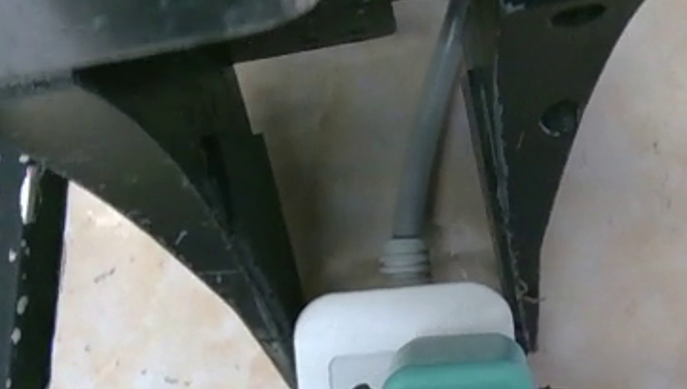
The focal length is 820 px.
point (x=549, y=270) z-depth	20.6 cm
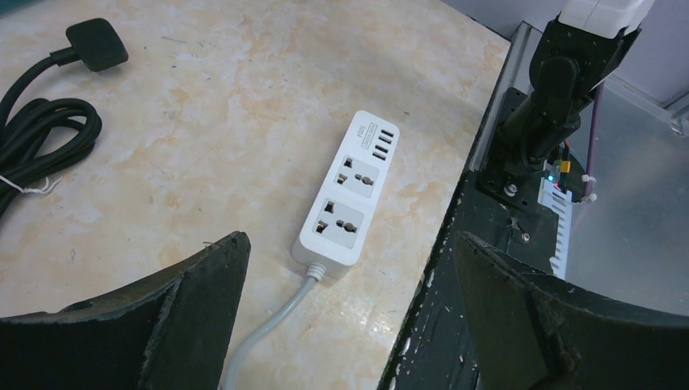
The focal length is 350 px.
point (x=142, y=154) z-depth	28.8 cm
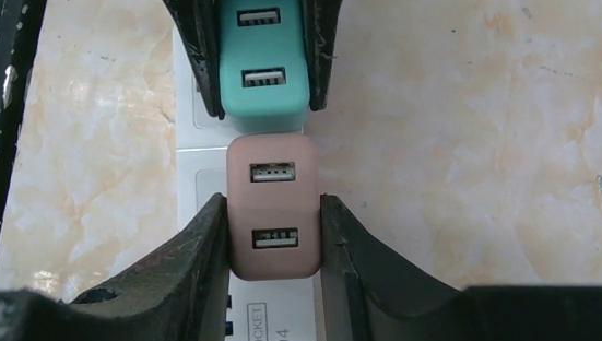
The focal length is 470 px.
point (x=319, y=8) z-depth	12.0 cm
